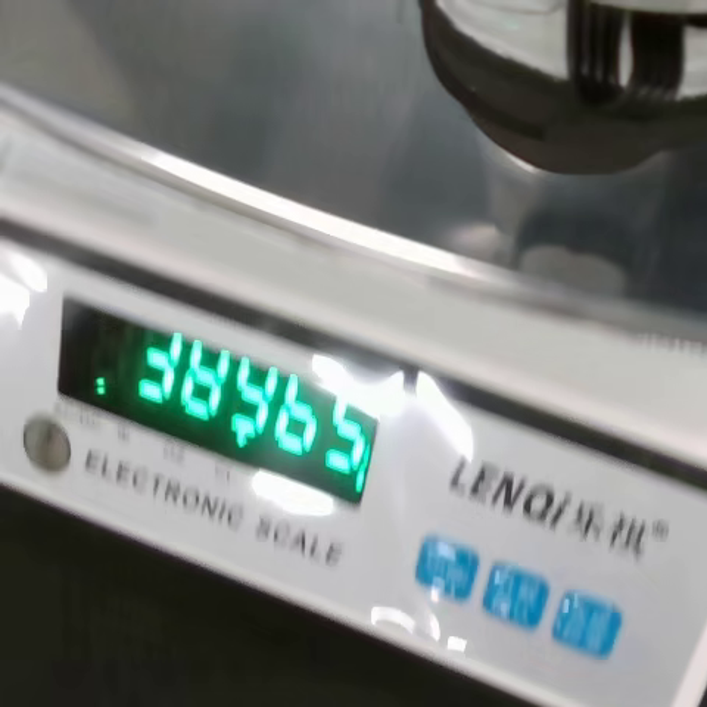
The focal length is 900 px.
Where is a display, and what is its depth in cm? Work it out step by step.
Position in the image: (224, 401)
Edge pixels: (62, 340), (369, 451)
Span in the image = √((369 − 62)² + (451 − 340)²) = 326 px
True span ≈ 7.4 cm
Distance = focal length × true span ÷ span in the image = 900 × 7.4 ÷ 326 = 20.4 cm
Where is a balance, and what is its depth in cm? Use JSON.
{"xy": [457, 376], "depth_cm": 18.0}
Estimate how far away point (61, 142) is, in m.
0.188
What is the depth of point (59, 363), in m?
0.203
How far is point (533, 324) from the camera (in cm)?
17.5
